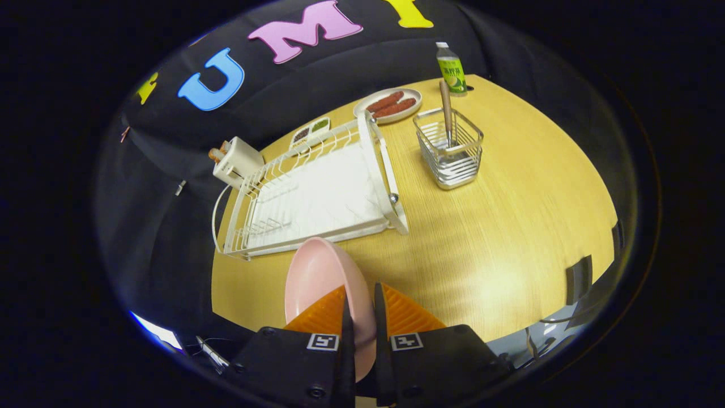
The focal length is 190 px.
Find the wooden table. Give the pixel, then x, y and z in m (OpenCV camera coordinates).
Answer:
(498, 226), at (0.183, 0.025, 0.210)

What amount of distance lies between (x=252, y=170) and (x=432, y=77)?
0.771 metres

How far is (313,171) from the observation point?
0.422 m

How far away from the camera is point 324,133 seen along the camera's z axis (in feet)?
1.153

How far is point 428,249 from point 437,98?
43.9cm

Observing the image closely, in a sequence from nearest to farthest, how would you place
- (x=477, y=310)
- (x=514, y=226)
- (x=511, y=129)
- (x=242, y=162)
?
(x=477, y=310)
(x=514, y=226)
(x=511, y=129)
(x=242, y=162)

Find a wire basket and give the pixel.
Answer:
(450,153)

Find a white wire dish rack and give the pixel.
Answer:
(311, 195)

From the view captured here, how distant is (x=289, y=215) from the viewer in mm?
392

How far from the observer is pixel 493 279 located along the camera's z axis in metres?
0.183

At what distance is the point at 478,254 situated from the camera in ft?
0.683

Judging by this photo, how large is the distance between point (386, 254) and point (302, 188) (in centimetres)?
26.4

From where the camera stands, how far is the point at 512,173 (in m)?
0.228

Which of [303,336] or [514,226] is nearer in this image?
[303,336]

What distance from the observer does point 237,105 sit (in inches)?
18.74

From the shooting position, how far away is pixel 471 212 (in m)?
0.237

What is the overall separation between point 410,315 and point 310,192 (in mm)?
354

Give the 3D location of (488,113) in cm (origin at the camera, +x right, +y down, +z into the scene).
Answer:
(27.7, -25.8, 29.5)

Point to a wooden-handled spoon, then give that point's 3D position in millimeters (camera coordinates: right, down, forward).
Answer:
(447,110), at (117, -169, 214)

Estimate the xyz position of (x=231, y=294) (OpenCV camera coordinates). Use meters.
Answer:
(-0.410, 0.290, 0.392)

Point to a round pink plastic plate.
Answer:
[323, 286]
